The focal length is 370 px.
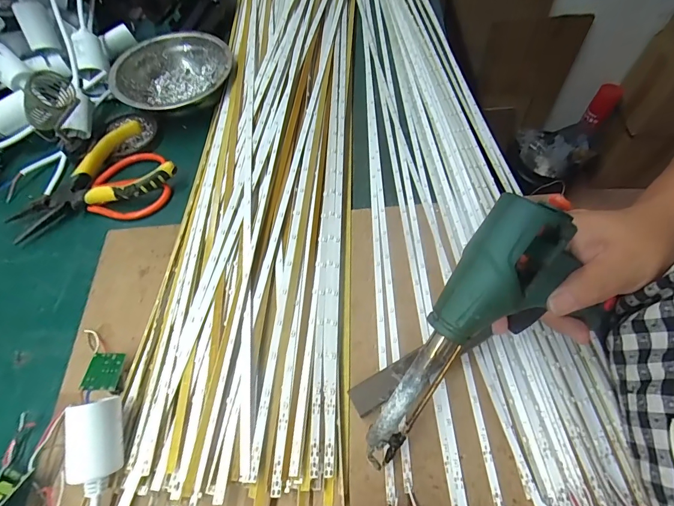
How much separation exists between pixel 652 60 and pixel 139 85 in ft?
3.339

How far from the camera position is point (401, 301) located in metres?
0.304

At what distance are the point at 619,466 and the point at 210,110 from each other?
1.618ft

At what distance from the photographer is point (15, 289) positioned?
0.345 meters

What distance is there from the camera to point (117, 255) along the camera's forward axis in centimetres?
35.1

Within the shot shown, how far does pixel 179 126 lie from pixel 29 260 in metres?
0.190

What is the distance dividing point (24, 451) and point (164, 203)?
0.218 metres

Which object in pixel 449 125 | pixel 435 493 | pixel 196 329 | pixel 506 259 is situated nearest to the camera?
pixel 506 259

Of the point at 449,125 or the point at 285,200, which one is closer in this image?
the point at 285,200

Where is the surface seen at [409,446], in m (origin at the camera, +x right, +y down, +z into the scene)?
(0.052, 0.135, 0.251)

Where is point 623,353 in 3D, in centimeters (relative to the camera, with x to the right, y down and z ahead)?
(18.0, 6.3, 21.2)

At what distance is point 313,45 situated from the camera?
0.425 metres

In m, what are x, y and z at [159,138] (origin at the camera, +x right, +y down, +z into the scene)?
(-0.187, -0.122, 0.412)

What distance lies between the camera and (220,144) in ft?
1.221

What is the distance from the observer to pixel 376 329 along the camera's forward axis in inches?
11.70

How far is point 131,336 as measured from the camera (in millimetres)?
313

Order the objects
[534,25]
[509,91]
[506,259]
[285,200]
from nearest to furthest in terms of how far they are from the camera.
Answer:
[506,259]
[285,200]
[534,25]
[509,91]

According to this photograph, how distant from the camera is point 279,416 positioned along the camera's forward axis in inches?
9.92

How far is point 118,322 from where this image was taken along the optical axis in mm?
321

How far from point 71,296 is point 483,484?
0.360m

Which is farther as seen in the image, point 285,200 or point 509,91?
point 509,91

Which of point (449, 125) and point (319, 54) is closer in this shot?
point (449, 125)

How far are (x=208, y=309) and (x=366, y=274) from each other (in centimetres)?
12.9
